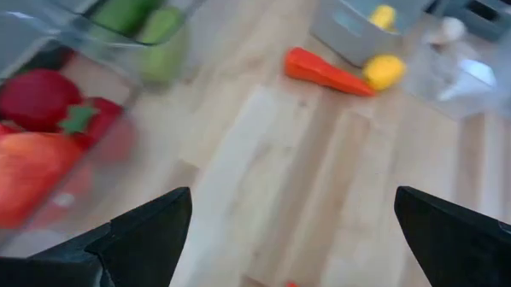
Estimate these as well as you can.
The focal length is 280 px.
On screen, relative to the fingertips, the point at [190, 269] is lower.
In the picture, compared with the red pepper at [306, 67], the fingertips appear lower.
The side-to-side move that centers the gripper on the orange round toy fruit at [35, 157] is 18.4 cm left.
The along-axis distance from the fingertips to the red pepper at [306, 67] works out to 30.3 cm.
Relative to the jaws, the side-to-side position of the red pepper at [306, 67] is 4.1 cm right.
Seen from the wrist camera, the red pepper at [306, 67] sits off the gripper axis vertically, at 3.6 cm up.
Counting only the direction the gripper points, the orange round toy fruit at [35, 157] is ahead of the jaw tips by 9.4 cm.
